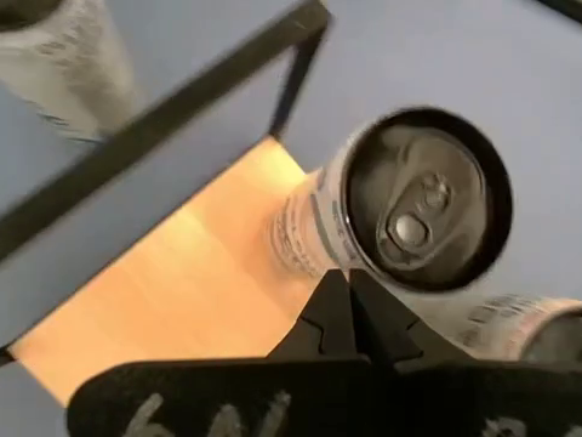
**does the white can located at (411, 213) sit closer to the lens than the point at (540, 114) does
[1] Yes [2] No**
[1]

**does the point at (563, 114) sit closer to the lens than the point at (260, 68) does
[1] Yes [2] No**
[2]

**does the point at (349, 24) sit closer to the lens than the point at (4, 92) does
[1] Yes [2] No**
[2]

**does the point at (170, 236) sit closer to the lens than the point at (32, 105) does
[1] No [2] Yes**
[1]

**What's the straight distance from the white can located at (411, 213) over to the point at (563, 114)?
[1] 14 inches [2] 23 inches**
[1]

**what is distance between the point at (4, 92) and the point at (260, 68)
[1] 5 inches [2] 1 inch [3] 9 inches [4] 2 inches**
[3]

